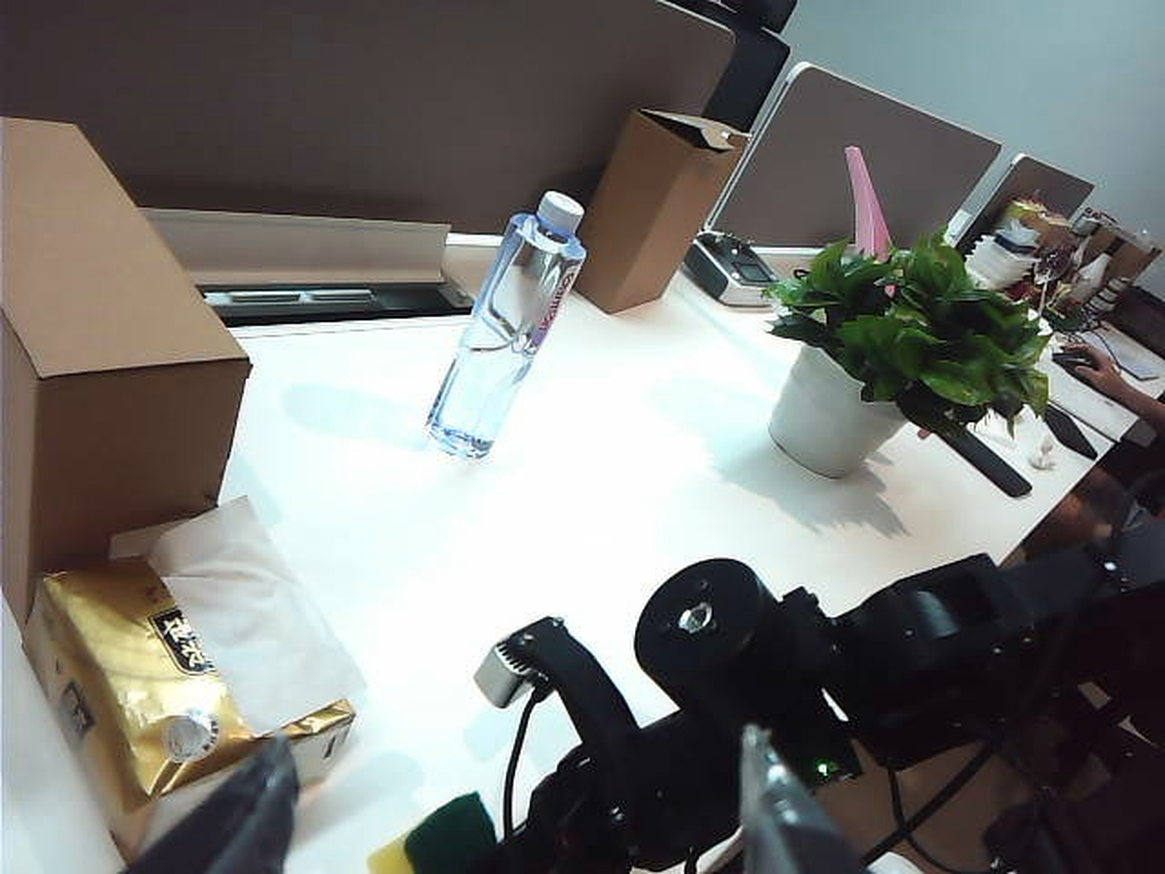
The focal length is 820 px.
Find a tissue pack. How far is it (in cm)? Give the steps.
Position in the image: (155, 729)
Edge pixels: (64, 732), (201, 646)
Span in the image = √((201 - 64)² + (732 - 646)²) = 162 px
Real span ≈ 7.3 cm
Depth = focal length · real span / span in the image = 820 · 7.3 / 162 = 37.0 cm
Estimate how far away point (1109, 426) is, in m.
1.78
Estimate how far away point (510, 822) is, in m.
0.42
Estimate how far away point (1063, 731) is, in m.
2.05
